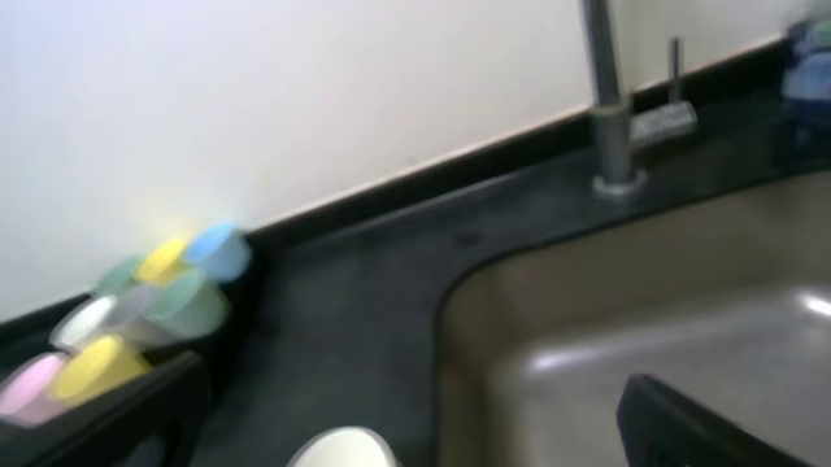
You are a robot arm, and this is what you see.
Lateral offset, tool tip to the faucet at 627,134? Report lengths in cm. Roughly 17.8 cm right.
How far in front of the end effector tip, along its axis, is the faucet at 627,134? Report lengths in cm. About 33.1 cm.
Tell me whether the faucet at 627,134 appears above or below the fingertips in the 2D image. In the 2D image, the faucet at 627,134 is above the fingertips.
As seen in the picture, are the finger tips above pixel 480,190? No.
